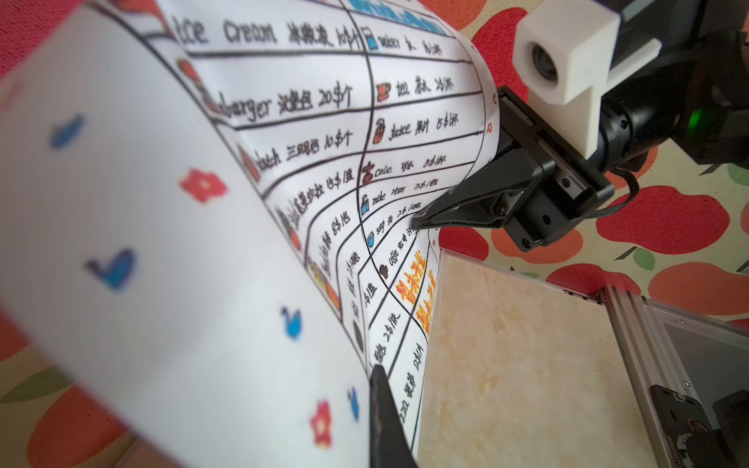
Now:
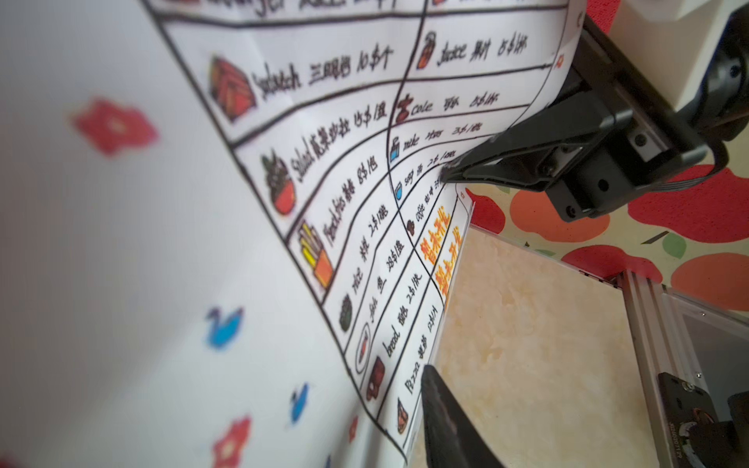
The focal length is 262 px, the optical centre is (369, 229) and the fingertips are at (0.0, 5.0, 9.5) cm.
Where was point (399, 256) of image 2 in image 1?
[372, 297]
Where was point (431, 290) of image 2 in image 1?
[413, 328]
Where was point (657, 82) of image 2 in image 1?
[569, 138]
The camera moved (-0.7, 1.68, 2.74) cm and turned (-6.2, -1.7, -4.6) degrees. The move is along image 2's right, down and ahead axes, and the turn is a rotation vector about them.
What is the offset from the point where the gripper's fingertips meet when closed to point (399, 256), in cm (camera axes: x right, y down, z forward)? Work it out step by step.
Same point in image 1: (372, 297)
Lens distortion: small, but non-square pixels can throw off triangulation
Estimated depth ≈ 12.8 cm
Right of the camera = (x − centre x) × depth ÷ focal length = (399 − 369) × 12.8 ÷ 262 = 1.5 cm
Down from the camera = (y − centre y) × depth ÷ focal length = (256 − 229) × 12.8 ÷ 262 = 1.3 cm
Offset = (right, down, depth) − fingertips = (1.5, 1.3, 12.8) − (0.0, 5.0, 9.5) = (1.5, -3.7, 3.3) cm
Between the fingers? no
